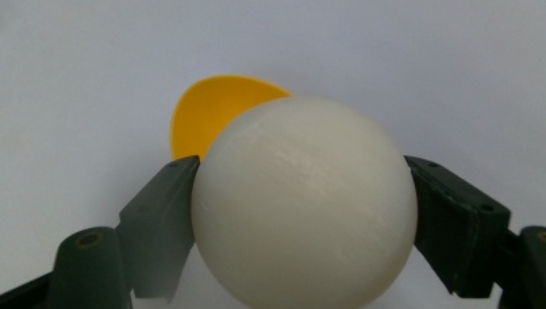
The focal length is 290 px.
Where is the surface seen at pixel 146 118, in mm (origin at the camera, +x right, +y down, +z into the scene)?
(-91, -26, 213)

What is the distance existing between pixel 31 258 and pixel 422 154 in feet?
0.88

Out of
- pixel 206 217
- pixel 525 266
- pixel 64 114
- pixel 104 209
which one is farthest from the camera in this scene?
pixel 64 114

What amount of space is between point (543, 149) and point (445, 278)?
171 mm

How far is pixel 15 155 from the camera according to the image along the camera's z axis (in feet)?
0.70

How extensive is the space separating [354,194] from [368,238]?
0.036 ft

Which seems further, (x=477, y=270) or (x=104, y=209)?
(x=104, y=209)

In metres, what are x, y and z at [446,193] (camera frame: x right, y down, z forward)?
(0.045, 0.010, 0.075)

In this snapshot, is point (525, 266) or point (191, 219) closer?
point (525, 266)

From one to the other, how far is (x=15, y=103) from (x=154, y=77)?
11.1cm

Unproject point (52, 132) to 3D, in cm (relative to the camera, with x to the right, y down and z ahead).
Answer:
(-16.3, -1.6, 21.6)

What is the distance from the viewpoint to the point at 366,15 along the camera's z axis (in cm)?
21.9

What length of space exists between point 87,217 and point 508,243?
0.23 meters

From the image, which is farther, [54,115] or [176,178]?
[54,115]

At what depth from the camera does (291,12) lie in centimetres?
22.6

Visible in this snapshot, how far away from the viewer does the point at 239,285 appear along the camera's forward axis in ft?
0.25

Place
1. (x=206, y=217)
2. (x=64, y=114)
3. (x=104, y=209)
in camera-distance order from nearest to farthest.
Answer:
(x=206, y=217)
(x=104, y=209)
(x=64, y=114)

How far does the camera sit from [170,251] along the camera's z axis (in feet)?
0.23

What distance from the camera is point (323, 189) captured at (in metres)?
0.07

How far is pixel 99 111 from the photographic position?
217 mm

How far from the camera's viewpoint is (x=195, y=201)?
8.3 cm

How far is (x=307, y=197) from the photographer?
0.234 feet

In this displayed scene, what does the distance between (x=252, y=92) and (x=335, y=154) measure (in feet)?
0.30
